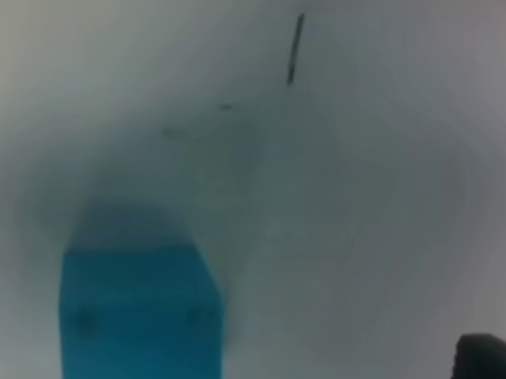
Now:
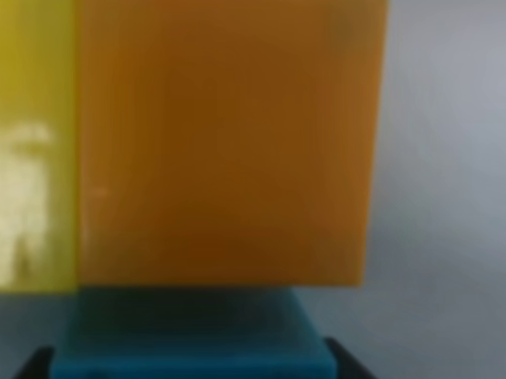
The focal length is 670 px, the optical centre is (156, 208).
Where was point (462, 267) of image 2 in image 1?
out of view
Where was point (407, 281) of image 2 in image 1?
out of view
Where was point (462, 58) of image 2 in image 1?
out of view
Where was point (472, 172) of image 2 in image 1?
out of view
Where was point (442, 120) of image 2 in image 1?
out of view
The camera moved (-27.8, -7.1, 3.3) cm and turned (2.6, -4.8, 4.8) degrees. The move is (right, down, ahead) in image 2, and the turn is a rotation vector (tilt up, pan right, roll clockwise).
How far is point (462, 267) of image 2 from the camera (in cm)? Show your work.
Match in image 1: out of view, so can't triangulate
Depth by eye ~ 12.8 cm
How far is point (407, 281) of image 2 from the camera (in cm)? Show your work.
Match in image 1: out of view, so can't triangulate
Depth by eye ~ 12.9 cm
